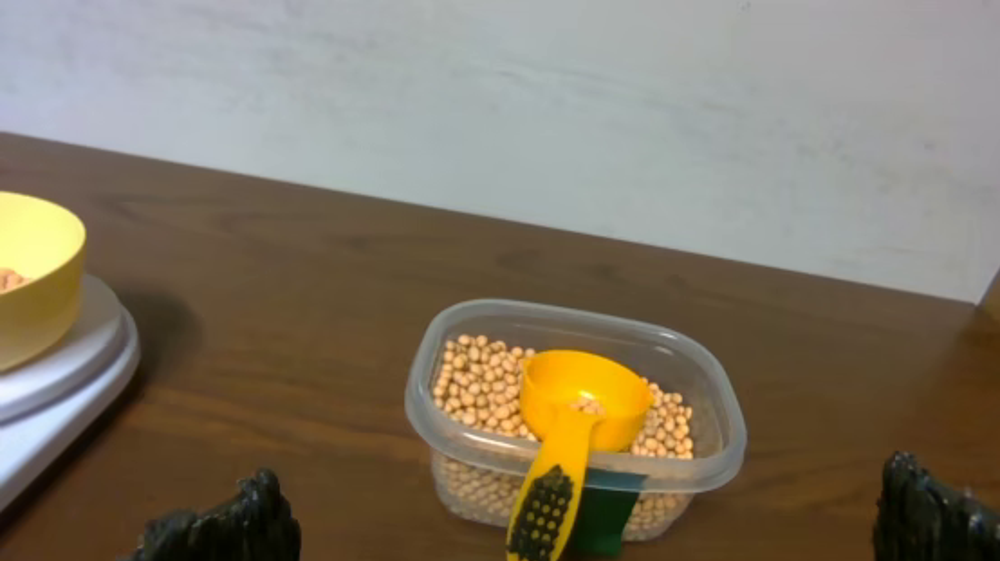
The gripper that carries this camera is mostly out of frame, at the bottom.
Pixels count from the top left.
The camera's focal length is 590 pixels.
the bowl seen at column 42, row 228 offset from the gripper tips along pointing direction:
21.1 centimeters
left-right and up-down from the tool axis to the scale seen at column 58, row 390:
left: 23.6 centimeters, down: 6.8 centimeters
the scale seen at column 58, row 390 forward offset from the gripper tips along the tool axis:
15.5 centimeters
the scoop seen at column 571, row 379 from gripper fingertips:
21.6 centimeters
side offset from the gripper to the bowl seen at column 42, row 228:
left: 26.7 centimeters
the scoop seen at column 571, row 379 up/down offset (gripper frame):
down: 8.6 centimeters
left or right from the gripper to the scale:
left
